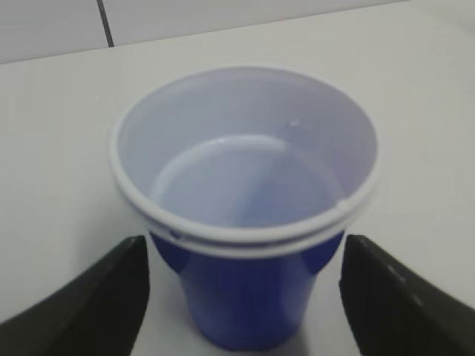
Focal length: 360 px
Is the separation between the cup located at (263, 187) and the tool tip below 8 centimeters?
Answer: yes
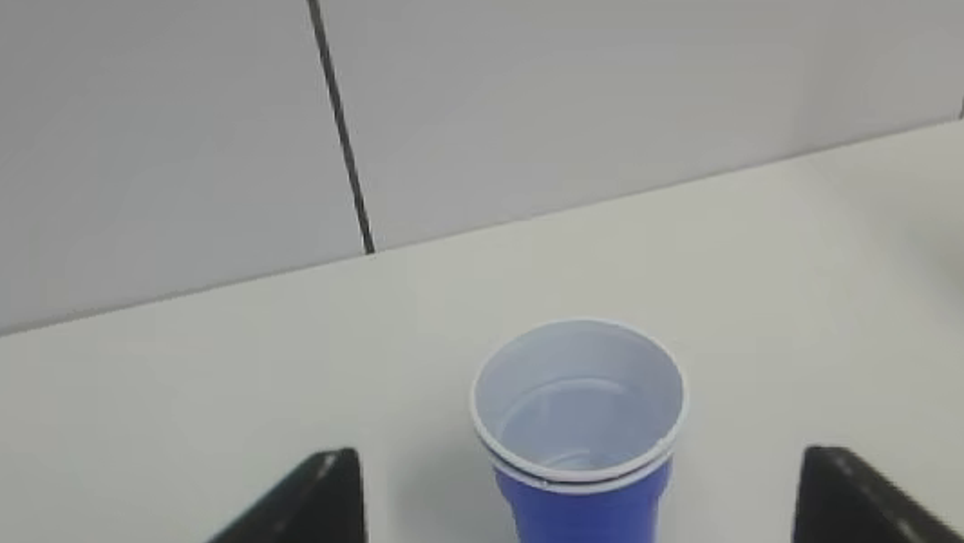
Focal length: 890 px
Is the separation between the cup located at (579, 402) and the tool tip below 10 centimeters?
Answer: no
